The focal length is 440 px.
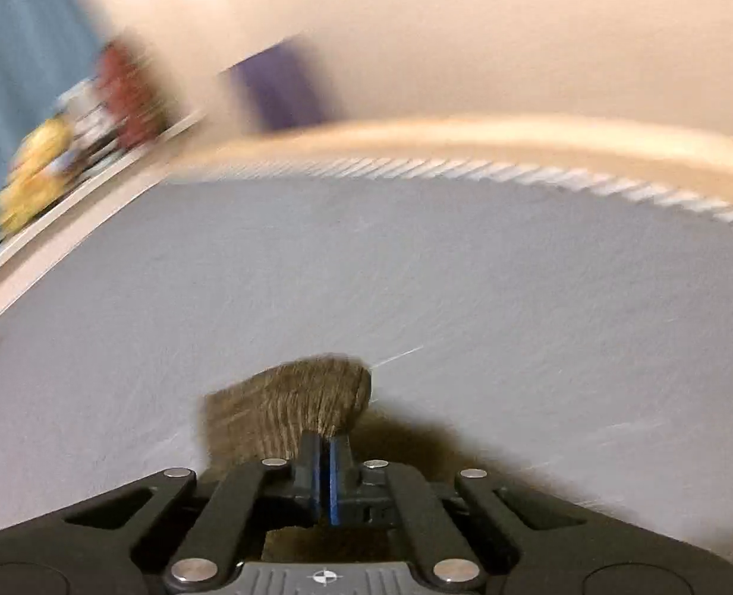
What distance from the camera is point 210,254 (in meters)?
0.62

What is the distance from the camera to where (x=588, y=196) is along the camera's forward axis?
0.40m

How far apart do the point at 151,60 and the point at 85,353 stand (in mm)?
1049

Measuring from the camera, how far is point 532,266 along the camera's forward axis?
34.7 cm

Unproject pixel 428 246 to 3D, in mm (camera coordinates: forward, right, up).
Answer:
(424, 60, 49)

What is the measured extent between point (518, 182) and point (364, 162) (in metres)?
0.26

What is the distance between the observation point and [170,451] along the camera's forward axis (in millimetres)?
319

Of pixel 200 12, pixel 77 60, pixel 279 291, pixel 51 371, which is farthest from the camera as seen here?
pixel 77 60

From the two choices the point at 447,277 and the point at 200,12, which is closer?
the point at 447,277

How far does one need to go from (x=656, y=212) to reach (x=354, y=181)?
41.2 cm

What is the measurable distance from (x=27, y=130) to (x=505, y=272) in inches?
77.35

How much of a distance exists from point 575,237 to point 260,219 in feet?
1.50

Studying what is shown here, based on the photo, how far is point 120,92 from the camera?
1.11 metres

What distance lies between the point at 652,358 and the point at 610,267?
0.10 meters

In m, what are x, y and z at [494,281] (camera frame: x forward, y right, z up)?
(0.348, 0.103, 0.014)

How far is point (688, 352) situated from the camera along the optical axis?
22.7cm

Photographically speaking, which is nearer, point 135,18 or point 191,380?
point 191,380

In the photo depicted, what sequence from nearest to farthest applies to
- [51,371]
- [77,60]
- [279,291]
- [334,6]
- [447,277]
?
[447,277]
[279,291]
[51,371]
[334,6]
[77,60]

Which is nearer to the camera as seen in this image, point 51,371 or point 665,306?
point 665,306

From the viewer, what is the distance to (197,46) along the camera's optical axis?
3.936 feet

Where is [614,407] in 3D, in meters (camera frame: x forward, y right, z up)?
(0.223, 0.144, -0.059)

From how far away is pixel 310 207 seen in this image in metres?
0.61

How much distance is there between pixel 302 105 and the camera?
3.605ft
